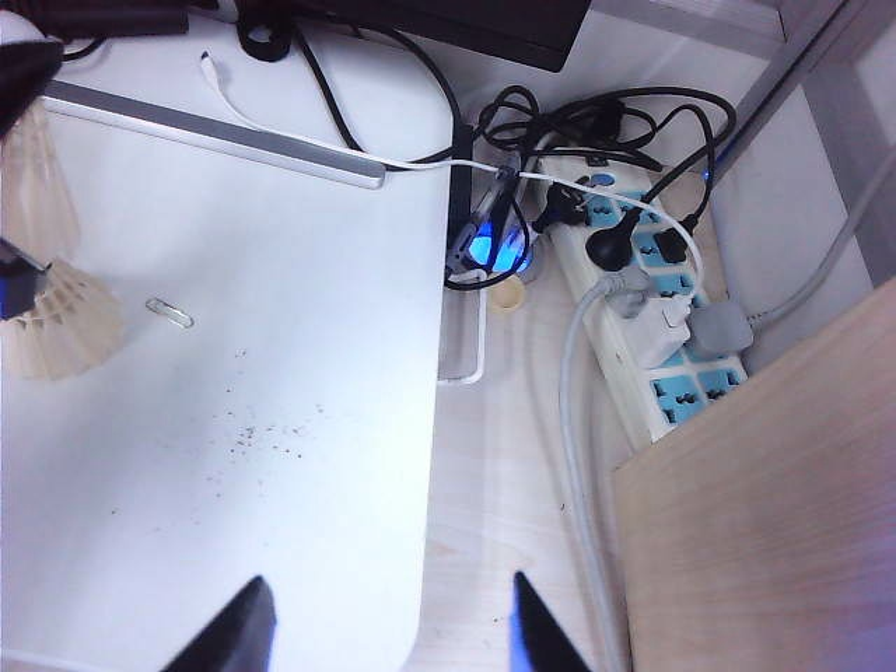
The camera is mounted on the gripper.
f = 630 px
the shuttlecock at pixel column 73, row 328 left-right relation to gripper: Left.
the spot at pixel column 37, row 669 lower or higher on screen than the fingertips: Lower.
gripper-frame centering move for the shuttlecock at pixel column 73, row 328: 7.1 inches left, 3.1 inches down.
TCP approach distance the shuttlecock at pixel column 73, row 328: 7.9 inches.
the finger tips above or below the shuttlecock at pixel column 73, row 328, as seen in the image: Below.
